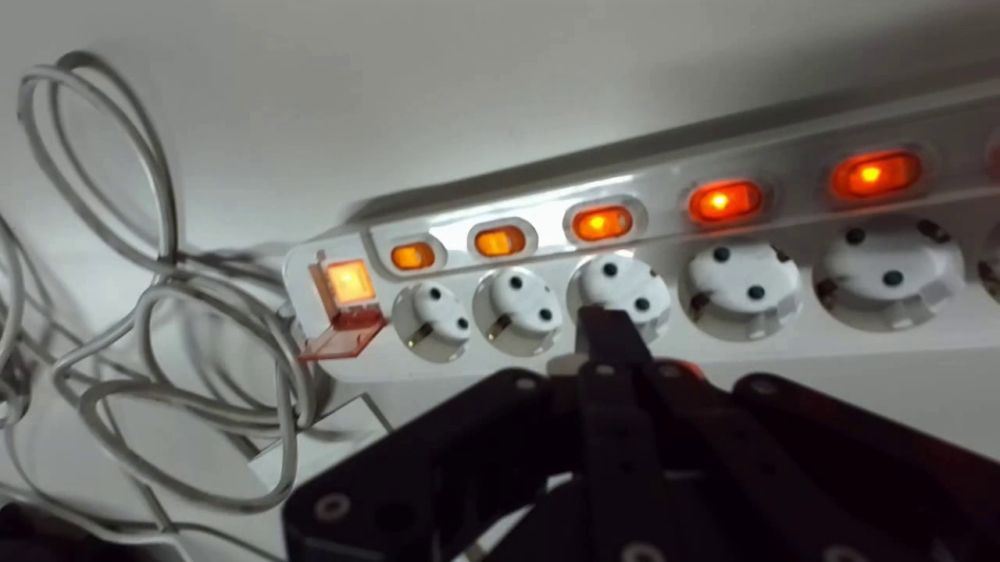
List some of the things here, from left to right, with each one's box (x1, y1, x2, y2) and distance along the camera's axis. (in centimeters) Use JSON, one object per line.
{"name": "white cable", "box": [0, 52, 316, 560], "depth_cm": 33.6}
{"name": "white power strip", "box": [284, 81, 1000, 382], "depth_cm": 23.9}

